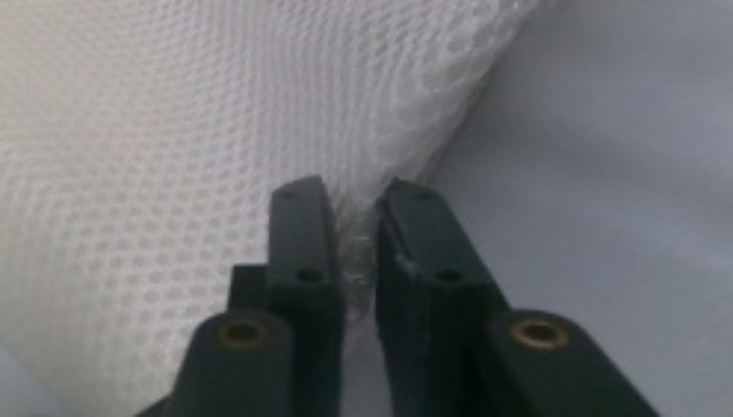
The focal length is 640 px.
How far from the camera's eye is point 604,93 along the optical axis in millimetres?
156

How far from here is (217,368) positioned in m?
0.064

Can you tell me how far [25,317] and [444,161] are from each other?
0.314 ft

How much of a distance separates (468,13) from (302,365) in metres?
0.077

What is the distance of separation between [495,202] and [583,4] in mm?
61

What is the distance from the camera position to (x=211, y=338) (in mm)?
68

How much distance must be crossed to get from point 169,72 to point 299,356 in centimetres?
9.8

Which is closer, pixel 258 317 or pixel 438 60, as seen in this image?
pixel 258 317

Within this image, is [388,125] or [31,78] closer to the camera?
[388,125]

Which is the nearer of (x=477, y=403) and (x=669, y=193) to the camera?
(x=477, y=403)

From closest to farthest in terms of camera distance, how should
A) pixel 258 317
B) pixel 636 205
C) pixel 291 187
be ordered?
pixel 258 317, pixel 291 187, pixel 636 205

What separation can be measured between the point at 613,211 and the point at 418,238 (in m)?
0.072

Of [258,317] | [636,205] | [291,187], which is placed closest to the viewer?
[258,317]

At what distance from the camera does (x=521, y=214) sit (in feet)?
0.473

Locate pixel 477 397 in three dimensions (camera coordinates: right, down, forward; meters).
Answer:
(0.012, 0.022, 0.076)

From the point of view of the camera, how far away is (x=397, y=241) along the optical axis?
0.088m

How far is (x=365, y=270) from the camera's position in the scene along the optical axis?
0.334ft

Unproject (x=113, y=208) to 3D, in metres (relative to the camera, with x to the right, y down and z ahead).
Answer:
(-0.049, 0.000, 0.121)

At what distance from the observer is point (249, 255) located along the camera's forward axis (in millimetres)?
110

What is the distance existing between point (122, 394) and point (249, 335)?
0.043 meters

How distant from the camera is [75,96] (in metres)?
0.147

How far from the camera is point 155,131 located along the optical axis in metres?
0.137

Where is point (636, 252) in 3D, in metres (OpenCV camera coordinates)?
(0.054, 0.009, 0.138)
